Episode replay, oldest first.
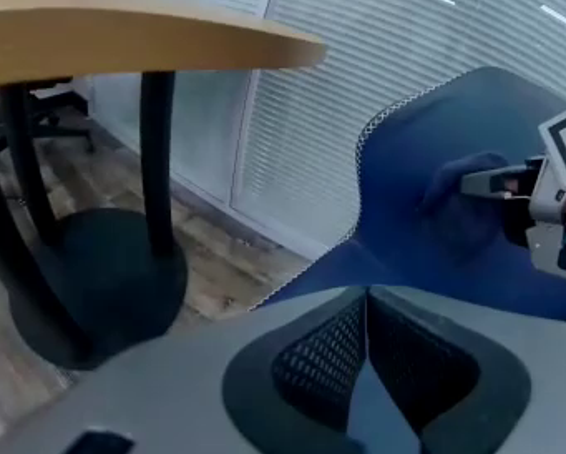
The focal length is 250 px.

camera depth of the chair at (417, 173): 12.5 in
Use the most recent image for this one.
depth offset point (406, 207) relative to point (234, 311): -16.8 in
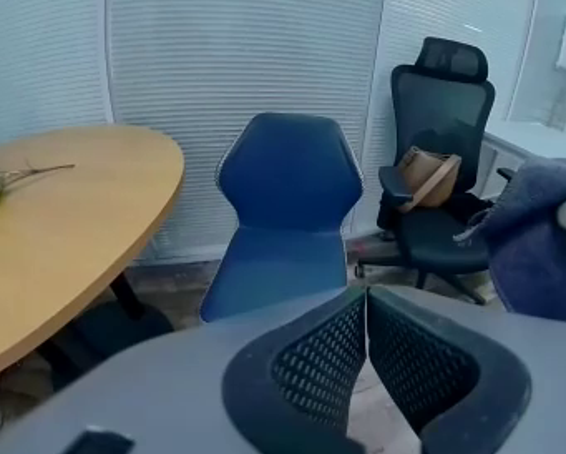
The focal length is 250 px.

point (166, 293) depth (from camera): 47.2 in
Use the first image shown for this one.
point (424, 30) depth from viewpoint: 15.4 in
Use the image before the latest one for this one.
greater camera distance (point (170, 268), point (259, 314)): Point (170, 268)
